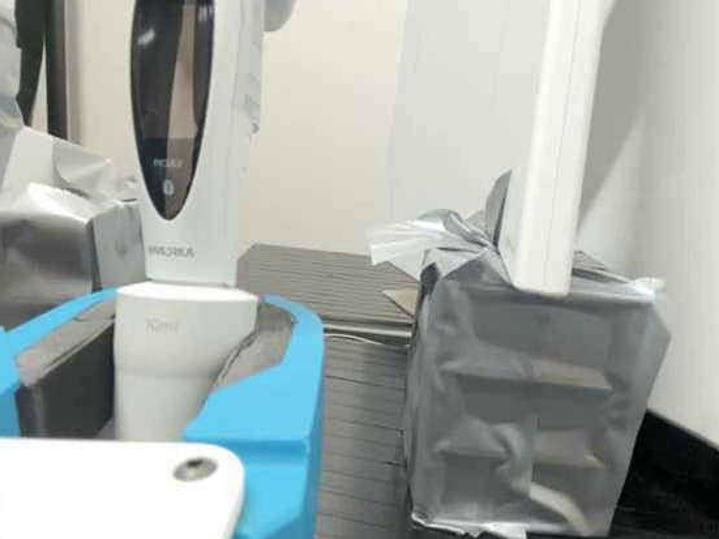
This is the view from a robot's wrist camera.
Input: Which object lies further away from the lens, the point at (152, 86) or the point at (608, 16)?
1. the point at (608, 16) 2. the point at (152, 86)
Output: 1.
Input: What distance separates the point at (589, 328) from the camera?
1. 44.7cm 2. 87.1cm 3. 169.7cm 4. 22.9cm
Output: 4.
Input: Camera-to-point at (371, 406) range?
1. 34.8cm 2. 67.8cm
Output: 1.
